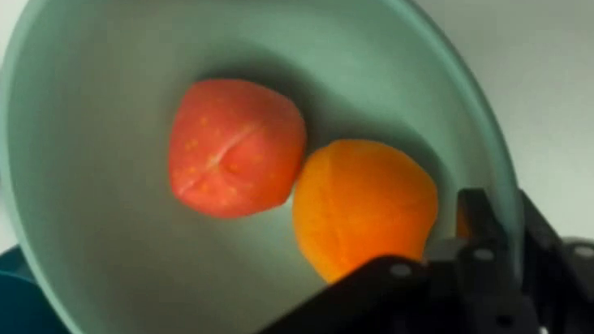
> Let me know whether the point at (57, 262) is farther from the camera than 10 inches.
No
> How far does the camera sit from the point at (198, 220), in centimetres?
24.9 centimetres
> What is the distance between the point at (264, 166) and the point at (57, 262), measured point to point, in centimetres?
7.6 centimetres
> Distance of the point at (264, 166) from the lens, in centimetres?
21.0 centimetres
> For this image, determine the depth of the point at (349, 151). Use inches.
8.1 inches
